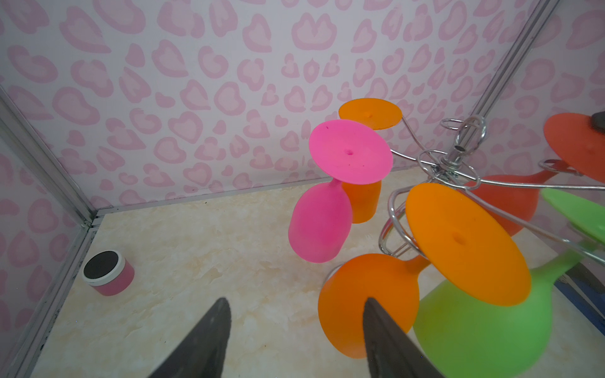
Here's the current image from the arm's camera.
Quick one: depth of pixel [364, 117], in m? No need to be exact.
0.27 m.
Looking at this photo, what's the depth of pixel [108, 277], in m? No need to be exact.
0.38 m.
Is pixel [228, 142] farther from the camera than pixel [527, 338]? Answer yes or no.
Yes.
